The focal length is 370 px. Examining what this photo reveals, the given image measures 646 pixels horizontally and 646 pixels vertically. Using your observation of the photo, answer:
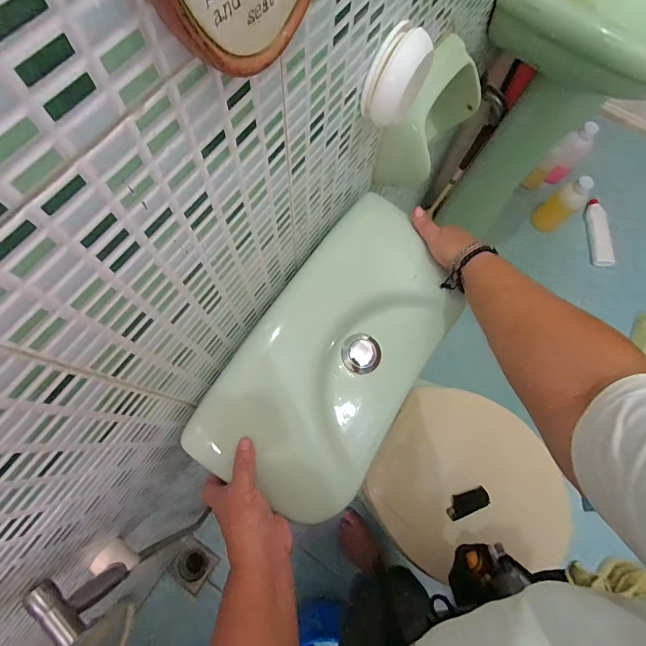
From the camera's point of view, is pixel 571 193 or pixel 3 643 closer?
pixel 3 643

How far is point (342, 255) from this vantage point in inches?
16.90

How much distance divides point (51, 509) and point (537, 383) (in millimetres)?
400

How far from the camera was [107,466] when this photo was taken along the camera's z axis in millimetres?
313

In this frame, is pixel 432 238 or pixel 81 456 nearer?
pixel 81 456

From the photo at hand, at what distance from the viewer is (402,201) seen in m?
1.153

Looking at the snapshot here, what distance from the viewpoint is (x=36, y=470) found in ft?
0.748

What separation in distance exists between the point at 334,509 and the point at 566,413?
23.6 centimetres

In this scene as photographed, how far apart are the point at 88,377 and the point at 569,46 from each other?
0.780m

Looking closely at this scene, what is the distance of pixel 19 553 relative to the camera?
0.268 m

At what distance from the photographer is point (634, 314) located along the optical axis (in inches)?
50.07

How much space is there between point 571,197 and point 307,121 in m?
1.303

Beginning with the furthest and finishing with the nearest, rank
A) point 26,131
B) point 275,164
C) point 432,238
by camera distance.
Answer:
point 432,238 → point 275,164 → point 26,131

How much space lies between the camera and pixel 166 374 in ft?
1.017

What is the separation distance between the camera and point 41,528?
0.272 metres

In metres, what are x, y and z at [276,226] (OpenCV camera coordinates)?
(-0.042, -0.087, 0.331)

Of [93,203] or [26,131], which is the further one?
[93,203]

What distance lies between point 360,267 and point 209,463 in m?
0.268

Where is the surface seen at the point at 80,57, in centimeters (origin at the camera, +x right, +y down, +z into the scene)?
(-7.8, -8.5, 11.8)

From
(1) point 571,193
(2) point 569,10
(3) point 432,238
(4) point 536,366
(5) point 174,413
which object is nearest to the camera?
(4) point 536,366

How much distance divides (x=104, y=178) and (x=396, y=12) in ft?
0.904

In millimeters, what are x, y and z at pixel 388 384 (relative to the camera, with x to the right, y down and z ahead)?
(76, 72, 430)

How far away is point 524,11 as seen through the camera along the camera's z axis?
0.554 m
